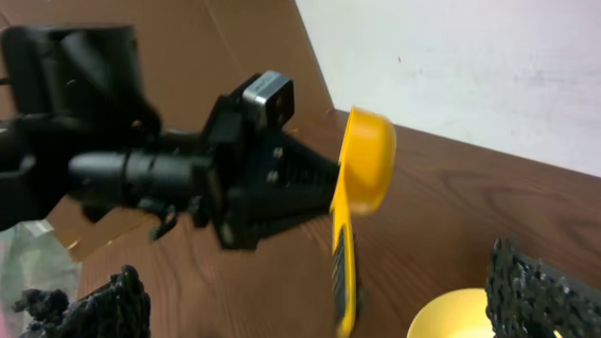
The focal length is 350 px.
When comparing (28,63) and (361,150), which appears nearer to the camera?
(361,150)

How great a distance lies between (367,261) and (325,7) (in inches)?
24.00

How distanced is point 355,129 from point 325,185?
0.056 meters

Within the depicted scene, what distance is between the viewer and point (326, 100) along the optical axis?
1055 mm

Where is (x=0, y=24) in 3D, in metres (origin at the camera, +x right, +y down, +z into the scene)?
(-0.608, -0.292, 0.696)

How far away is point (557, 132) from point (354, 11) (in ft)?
1.490

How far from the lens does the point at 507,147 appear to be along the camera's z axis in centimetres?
57.5

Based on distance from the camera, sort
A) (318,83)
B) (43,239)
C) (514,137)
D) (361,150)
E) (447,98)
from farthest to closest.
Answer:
(318,83)
(43,239)
(447,98)
(514,137)
(361,150)

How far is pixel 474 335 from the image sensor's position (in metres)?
0.315

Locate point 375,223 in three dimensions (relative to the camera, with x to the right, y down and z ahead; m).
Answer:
(0.125, 0.090, 0.570)

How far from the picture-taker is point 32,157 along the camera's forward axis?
0.680 ft

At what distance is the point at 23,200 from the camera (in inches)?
8.18

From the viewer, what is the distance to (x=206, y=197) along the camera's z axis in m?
0.201

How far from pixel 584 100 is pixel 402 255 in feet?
1.018

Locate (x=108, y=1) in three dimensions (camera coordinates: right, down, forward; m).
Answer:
(-0.426, -0.372, 0.759)

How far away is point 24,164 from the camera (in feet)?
0.675

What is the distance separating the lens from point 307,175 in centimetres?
23.2

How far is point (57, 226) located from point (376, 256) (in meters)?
0.775

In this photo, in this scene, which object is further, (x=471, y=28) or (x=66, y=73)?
(x=471, y=28)

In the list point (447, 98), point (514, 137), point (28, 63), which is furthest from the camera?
point (447, 98)

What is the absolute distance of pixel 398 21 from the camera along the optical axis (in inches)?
25.13

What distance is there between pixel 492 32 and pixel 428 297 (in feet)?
1.249
